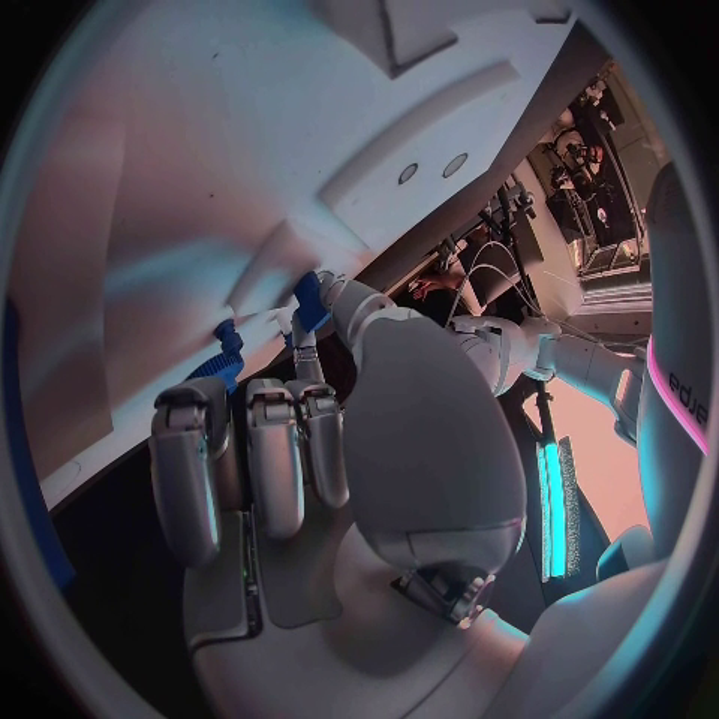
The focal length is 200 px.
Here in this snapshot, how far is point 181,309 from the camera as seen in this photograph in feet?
0.228

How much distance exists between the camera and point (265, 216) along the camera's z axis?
0.068 m

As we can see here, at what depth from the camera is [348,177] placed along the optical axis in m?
0.073

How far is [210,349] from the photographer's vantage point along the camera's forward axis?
12.2cm

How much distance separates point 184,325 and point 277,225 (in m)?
0.061

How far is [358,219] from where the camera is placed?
0.105 meters

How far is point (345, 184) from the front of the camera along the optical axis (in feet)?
0.246

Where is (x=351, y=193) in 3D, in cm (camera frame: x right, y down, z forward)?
(-0.1, -5.9, 7.9)

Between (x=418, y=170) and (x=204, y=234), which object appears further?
(x=418, y=170)

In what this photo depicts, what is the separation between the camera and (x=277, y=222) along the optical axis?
76 mm

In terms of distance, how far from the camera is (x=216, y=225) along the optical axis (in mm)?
54

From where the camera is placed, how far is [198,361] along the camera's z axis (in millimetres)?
121

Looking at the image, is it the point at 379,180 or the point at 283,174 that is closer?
the point at 283,174

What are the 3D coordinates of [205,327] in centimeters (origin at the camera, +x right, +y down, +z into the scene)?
(-8.3, -1.4, 9.7)

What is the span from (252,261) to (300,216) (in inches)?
1.11

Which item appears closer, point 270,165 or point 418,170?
point 270,165

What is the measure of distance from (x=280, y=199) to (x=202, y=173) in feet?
0.111

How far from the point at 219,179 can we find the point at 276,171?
0.064ft

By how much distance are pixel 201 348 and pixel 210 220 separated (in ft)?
0.278

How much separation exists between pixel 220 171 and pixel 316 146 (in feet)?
0.107

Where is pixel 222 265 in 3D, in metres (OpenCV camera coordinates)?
(-0.055, -0.032, 0.072)
